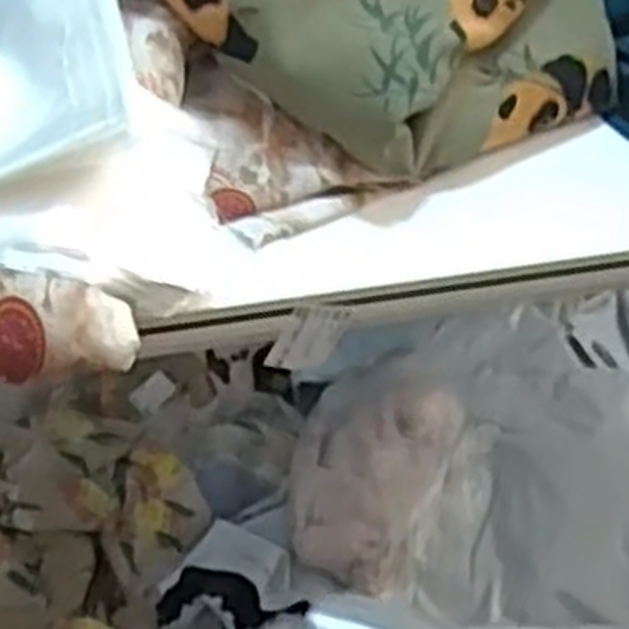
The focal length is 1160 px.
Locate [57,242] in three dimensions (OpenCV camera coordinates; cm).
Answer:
(-10.6, -3.0, 46.8)

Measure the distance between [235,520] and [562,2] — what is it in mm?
690

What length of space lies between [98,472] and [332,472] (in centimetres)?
23.1

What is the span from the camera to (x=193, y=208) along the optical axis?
0.51 metres

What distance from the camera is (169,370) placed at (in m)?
1.24

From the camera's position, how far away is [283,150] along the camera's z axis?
1.776 ft

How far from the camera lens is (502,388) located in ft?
3.96

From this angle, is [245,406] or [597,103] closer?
[597,103]

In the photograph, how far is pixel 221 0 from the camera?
52.7cm

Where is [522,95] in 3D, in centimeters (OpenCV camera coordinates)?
(9.7, -10.3, 54.7)

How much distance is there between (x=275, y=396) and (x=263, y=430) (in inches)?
1.90

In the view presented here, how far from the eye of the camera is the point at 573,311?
130.5cm

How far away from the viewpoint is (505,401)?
1194 millimetres

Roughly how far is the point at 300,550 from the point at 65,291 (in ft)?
2.23

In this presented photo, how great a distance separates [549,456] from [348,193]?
677 mm

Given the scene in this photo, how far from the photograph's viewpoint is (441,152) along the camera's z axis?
1.773ft

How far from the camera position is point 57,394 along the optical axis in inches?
47.49

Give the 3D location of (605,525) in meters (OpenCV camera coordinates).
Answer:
(0.269, 0.195, 1.114)

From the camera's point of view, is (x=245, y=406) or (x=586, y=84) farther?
(x=245, y=406)

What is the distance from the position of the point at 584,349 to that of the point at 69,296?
2.949ft
